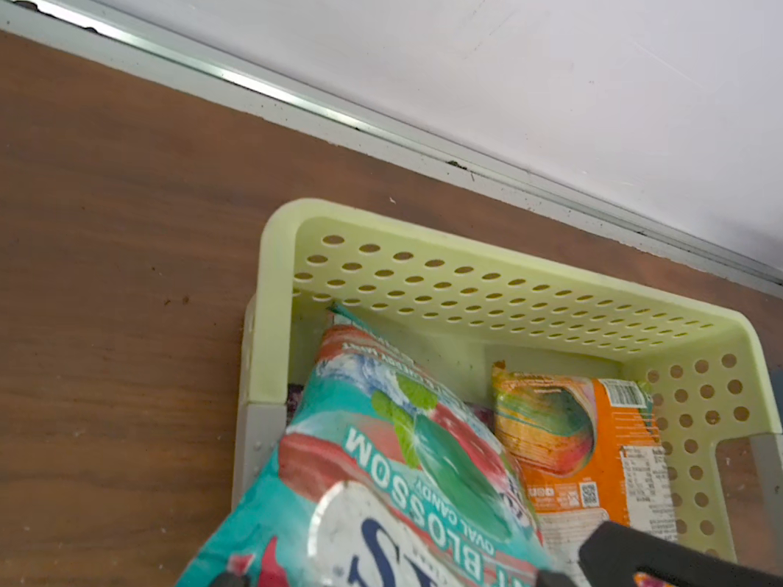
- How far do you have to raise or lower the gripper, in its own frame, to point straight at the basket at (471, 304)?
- down by 0.031 m
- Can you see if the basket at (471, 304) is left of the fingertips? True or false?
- false
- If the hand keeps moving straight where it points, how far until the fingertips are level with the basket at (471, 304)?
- approx. 0.158 m
